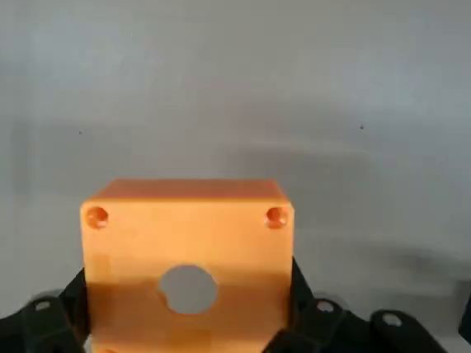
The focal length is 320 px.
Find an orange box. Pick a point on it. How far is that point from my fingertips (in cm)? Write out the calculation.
Where the fingertips would meet: pixel (195, 263), depth ≈ 15.6 cm
Orange box: pixel (146, 227), depth ≈ 11.5 cm
Forward = object depth - fingertip depth = 11.5 - 15.6 = -4.1 cm
Right of the fingertips ≈ -1.5 cm
Down from the fingertips ≈ -2.6 cm
Total distance = √(forward² + right² + down²) = √((-4.1)² + (-1.5)² + (-2.6)²) = 5.1 cm
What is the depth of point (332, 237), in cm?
37.1
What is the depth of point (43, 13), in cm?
31.6
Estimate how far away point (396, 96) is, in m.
0.34
